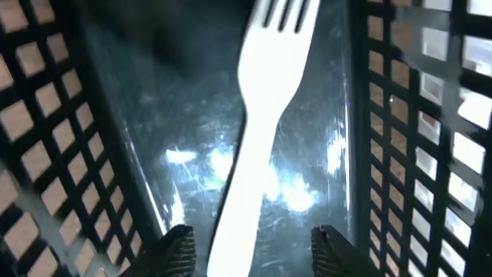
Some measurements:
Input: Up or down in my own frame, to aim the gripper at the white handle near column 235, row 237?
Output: Down
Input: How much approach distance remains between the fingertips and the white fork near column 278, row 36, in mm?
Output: 56 millimeters
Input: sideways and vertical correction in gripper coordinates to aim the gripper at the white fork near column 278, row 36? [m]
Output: Right 0.012 meters, up 0.048 meters
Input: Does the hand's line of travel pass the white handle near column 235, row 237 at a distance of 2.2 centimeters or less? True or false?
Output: False
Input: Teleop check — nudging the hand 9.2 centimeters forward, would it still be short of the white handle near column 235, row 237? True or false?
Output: False
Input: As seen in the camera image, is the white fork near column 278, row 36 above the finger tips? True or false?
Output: True
